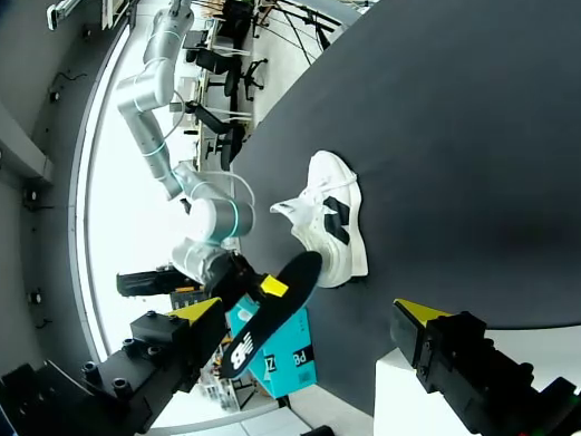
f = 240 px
Behind the surface at (250,346), at a greater camera distance, sits the surface at (220,59), by 88.1 inches.
The camera is separated from the surface at (293,376) by 23.8 inches.
The distance from the camera to the surface at (276,70) is 96.6 inches.
The image puts the surface at (456,84) at a depth of 9.9 inches.
In this image, the surface at (347,401) is behind the surface at (397,270) by roughly 4.9 inches.
The straight-line distance between the surface at (276,70) and the surface at (220,59) is 33.6 inches.
